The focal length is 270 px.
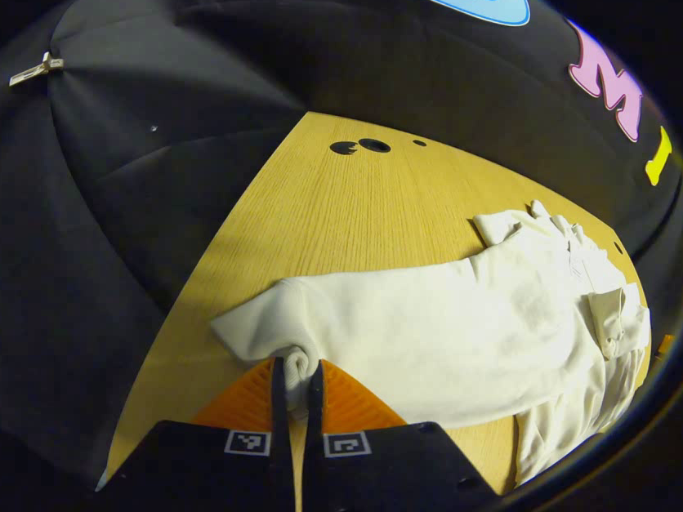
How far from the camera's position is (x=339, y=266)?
8.41 inches

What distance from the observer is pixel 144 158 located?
33.4cm

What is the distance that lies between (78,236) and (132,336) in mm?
253

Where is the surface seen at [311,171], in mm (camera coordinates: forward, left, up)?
(311, 35, 121)

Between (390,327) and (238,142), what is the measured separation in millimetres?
462

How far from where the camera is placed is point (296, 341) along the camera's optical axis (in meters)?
0.14

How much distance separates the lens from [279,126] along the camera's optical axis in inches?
18.05

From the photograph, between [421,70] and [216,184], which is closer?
[421,70]

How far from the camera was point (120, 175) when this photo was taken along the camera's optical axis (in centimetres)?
31.4

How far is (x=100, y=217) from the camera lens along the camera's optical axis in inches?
12.56

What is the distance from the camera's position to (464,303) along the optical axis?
8.02 inches

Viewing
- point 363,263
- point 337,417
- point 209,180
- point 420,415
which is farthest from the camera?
point 209,180

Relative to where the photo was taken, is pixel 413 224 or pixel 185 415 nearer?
pixel 185 415

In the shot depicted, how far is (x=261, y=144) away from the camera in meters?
0.46

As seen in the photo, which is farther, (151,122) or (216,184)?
(216,184)

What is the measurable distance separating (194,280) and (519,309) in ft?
0.95

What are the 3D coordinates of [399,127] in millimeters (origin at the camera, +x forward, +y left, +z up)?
(483, -132, 303)

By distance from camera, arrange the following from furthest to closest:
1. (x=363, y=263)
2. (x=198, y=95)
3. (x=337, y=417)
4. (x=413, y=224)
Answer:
(x=198, y=95)
(x=413, y=224)
(x=363, y=263)
(x=337, y=417)

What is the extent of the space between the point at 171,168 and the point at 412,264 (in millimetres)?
444

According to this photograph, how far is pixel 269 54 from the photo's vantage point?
31.7 centimetres

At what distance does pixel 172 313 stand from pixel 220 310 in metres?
0.03

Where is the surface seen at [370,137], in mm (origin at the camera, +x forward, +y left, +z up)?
(428, -60, 241)

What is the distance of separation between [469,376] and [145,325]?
0.57 metres
